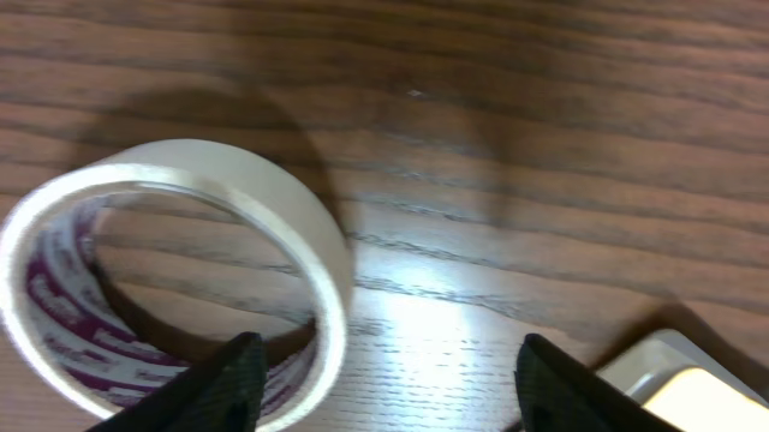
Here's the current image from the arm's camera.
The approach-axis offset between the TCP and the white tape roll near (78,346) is 0.6 in.
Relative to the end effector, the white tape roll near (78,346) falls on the left.
